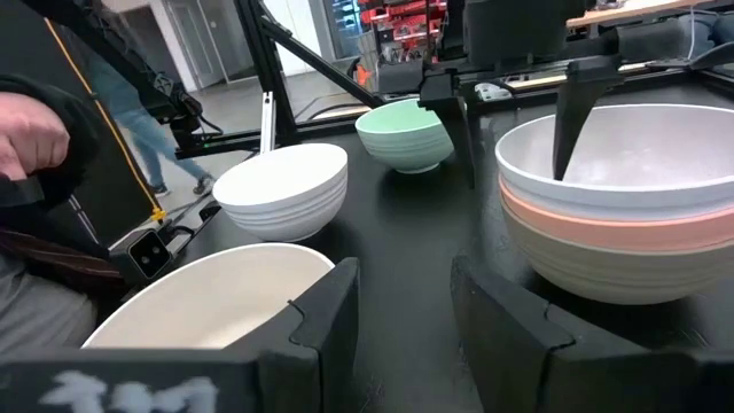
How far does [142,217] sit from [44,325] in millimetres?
2054

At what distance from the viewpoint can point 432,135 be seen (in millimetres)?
450

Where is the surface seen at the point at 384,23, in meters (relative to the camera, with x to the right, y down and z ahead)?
(0.101, -1.142, 2.282)

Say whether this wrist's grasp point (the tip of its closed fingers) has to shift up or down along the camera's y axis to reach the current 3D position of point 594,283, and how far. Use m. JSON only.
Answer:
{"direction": "down", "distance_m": 0.027}

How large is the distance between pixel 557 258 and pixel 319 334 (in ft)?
0.687

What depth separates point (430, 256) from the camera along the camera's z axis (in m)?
0.352

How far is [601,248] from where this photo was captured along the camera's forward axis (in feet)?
0.668

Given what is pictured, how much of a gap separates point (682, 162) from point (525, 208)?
12.5 centimetres

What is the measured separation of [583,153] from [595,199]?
0.366 feet

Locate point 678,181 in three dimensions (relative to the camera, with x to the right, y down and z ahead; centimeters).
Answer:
(21.3, -1.8, 25.3)

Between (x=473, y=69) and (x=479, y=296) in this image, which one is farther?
(x=473, y=69)

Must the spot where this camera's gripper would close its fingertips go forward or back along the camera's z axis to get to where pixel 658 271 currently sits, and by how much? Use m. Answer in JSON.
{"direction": "forward", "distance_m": 0.088}

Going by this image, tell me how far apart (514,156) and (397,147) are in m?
0.195

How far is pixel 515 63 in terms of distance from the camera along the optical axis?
0.243 m

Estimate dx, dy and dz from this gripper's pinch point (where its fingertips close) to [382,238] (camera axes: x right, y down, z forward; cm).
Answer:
(0.4, 1.3, 28.7)

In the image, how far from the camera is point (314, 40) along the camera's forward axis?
190.75 inches

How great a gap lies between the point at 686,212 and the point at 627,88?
1.907 ft

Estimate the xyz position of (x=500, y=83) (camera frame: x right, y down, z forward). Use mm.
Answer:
(249, -237, 698)

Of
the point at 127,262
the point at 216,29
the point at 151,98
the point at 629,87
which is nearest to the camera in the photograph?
the point at 127,262

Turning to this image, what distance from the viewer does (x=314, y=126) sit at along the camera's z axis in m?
0.781

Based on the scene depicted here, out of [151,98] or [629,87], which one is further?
[151,98]

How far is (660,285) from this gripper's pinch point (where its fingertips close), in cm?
18.2

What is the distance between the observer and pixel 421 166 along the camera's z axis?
0.493 metres

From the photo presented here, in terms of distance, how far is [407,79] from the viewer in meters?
0.258

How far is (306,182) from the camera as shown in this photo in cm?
46.6

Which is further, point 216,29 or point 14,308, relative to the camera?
point 216,29

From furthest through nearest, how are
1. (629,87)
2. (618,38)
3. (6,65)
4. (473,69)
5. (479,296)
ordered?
(6,65) → (629,87) → (473,69) → (618,38) → (479,296)
